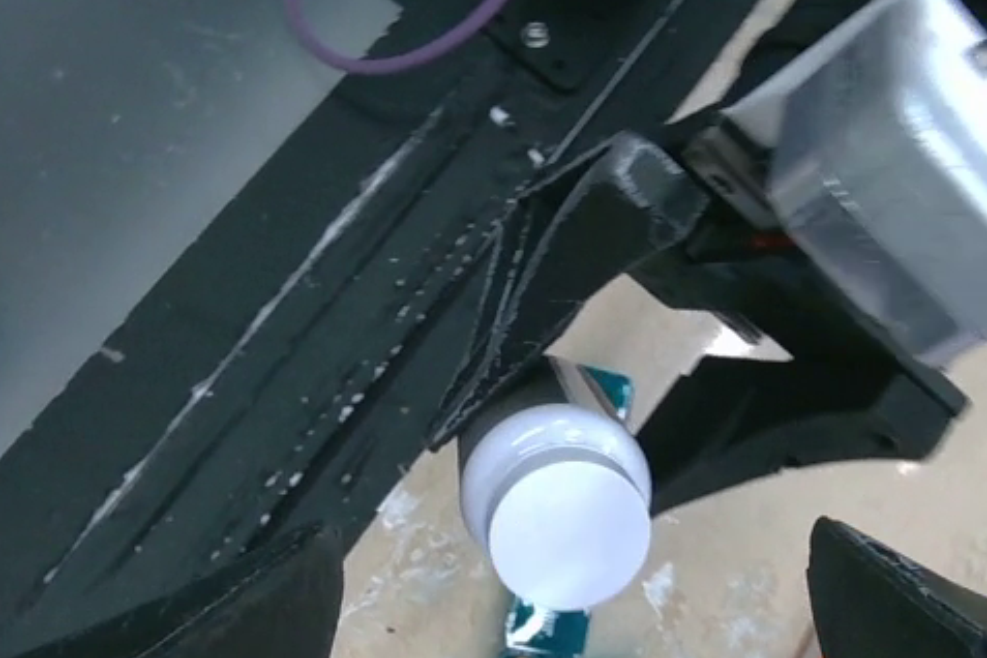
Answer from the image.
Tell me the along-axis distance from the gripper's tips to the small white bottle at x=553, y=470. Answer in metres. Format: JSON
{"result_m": 0.032}

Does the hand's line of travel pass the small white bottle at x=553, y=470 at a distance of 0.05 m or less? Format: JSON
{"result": true}

